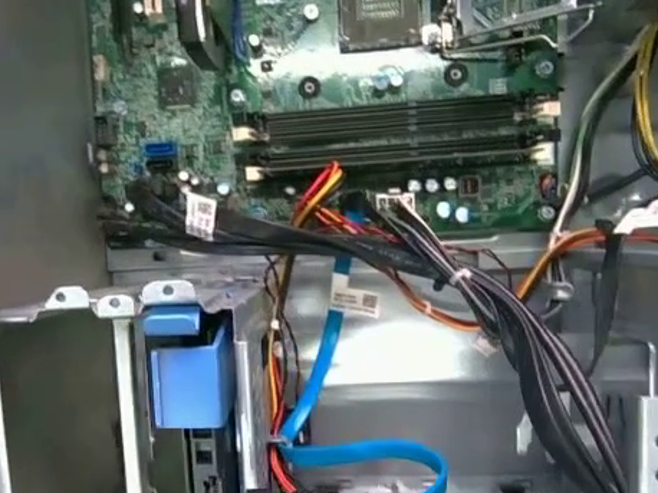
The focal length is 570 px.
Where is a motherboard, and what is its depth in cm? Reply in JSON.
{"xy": [256, 66], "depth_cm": 30.6}
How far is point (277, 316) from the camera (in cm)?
26.8
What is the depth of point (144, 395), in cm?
19.2
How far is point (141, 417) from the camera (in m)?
0.191
